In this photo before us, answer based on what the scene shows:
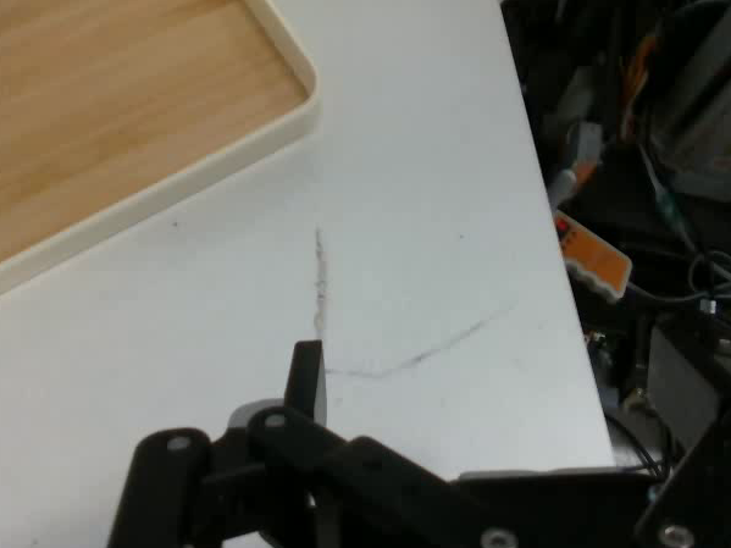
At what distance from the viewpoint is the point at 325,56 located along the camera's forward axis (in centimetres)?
41.3

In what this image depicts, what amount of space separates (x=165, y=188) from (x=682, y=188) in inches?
22.52

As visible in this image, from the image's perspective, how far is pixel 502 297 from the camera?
0.374 metres

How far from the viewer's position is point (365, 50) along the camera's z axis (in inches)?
16.38

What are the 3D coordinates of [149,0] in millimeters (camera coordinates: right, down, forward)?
(-117, -149, 404)

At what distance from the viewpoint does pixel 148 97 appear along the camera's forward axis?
0.384 m

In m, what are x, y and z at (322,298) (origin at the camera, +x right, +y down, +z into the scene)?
(-0.021, 0.012, 0.364)

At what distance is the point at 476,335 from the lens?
14.39 inches

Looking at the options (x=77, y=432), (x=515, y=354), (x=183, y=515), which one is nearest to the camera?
(x=183, y=515)

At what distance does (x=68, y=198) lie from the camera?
0.362 meters

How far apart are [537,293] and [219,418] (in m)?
0.168

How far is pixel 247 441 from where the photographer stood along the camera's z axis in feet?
0.442

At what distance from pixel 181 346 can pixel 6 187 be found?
0.380 ft

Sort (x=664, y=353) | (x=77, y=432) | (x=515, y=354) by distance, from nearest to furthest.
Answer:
(x=664, y=353)
(x=77, y=432)
(x=515, y=354)

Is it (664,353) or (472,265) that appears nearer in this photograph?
(664,353)

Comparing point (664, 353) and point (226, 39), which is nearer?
point (664, 353)

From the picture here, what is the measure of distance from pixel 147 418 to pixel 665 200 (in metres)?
0.583

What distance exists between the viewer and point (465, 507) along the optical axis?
0.330 ft

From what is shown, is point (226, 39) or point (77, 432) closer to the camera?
point (77, 432)

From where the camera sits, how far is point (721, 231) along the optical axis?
74.4 cm

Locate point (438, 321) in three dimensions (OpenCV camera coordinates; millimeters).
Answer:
(36, 24, 366)

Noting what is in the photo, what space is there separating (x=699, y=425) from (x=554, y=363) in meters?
0.212
